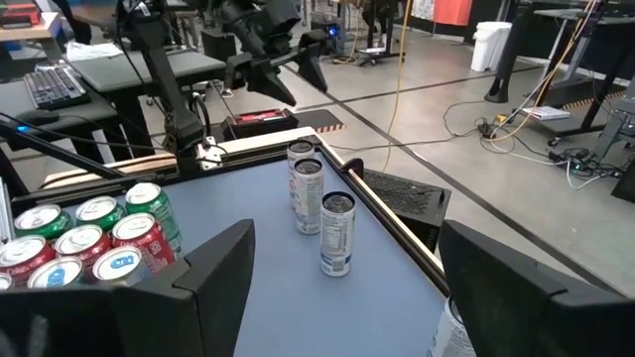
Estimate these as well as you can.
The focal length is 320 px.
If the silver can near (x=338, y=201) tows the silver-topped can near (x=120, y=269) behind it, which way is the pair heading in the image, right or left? Right.
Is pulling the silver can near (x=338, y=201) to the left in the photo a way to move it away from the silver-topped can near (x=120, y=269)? No.
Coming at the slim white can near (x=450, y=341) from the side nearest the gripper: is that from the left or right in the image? Left.
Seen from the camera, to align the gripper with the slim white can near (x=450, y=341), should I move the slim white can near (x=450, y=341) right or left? Left.
